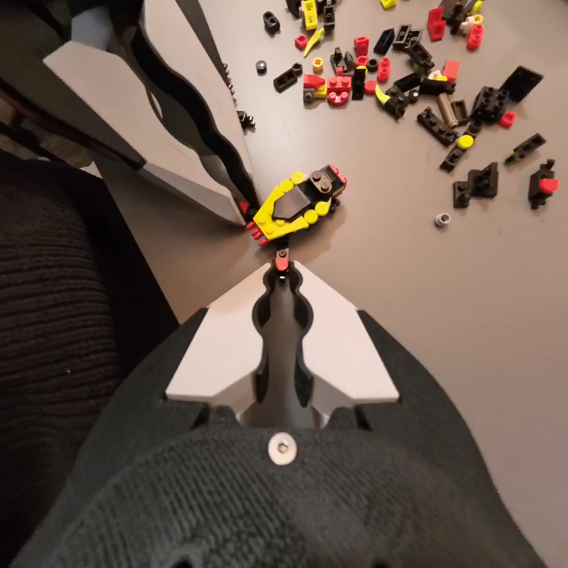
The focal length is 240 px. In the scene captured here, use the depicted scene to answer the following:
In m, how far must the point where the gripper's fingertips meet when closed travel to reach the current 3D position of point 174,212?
0.088

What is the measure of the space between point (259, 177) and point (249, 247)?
51 mm

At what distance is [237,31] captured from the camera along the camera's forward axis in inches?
7.28

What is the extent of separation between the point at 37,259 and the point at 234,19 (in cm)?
22.2

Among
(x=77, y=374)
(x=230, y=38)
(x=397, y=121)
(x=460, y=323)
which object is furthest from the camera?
(x=230, y=38)

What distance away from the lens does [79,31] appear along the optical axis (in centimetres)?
9.7

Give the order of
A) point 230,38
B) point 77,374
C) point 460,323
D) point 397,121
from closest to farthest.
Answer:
point 77,374 → point 460,323 → point 397,121 → point 230,38

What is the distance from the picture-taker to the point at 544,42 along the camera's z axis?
0.523ft

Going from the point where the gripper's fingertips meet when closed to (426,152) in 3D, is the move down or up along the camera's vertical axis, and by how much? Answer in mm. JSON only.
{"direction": "up", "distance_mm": 73}

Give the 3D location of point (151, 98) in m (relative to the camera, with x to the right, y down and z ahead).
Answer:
(-0.058, -0.081, 0.105)

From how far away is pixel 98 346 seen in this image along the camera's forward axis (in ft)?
0.406

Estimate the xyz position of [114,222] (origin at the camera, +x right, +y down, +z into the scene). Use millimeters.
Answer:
(-125, -46, 176)

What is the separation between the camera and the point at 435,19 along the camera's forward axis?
0.540 feet

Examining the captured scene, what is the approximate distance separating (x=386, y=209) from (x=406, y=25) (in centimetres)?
13.4

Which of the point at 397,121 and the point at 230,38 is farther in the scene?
the point at 230,38

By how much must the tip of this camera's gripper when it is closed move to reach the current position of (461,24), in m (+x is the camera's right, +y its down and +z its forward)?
(0.119, -0.161, 0.008)

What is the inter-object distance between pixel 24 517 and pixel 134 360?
7.2 cm

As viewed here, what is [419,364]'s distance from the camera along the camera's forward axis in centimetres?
7.2

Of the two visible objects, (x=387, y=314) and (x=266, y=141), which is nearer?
(x=387, y=314)

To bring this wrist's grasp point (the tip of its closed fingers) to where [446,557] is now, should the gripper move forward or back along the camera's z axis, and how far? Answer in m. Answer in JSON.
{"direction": "back", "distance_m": 0.115}

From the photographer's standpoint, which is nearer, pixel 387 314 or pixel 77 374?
pixel 77 374

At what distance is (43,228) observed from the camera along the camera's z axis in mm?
124

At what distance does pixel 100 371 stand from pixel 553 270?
25.9 cm

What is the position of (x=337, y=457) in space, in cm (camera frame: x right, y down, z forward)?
(1.1, 3.5, 4.9)

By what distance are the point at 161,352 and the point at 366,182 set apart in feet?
0.507

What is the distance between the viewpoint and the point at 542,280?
0.140m

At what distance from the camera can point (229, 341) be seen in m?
0.080
